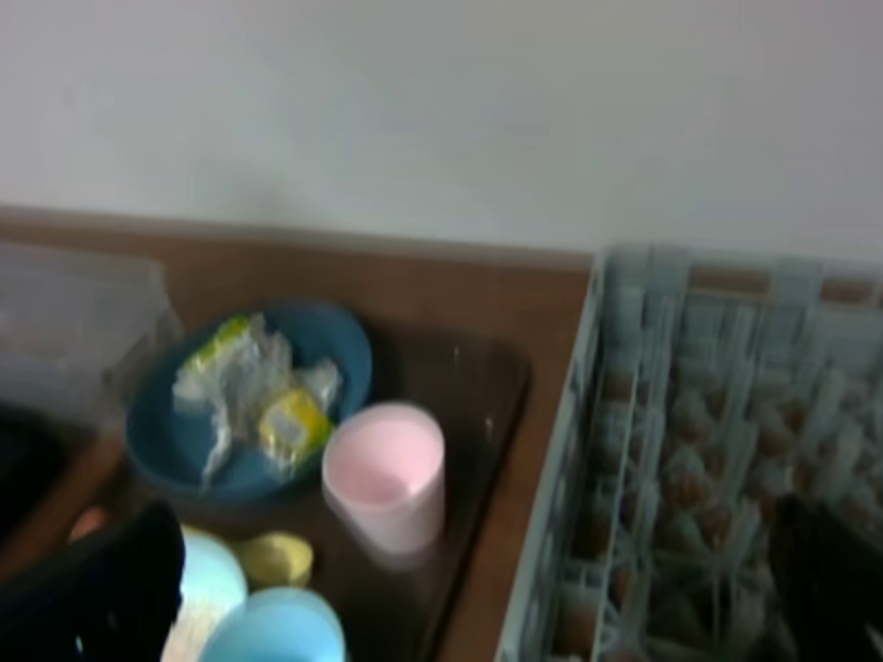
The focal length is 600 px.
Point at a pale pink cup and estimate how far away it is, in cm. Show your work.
Pixel: (385, 449)
Endpoints: (383, 405), (383, 552)
Apparent span = 552 − 405 = 147 px
Physical span ≈ 9.9 cm
Distance = focal length × physical span ÷ apparent span = 600 × 9.9 ÷ 147 = 40.4 cm
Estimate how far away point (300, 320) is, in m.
0.56
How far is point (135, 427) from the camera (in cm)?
47.0
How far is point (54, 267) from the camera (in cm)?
59.5
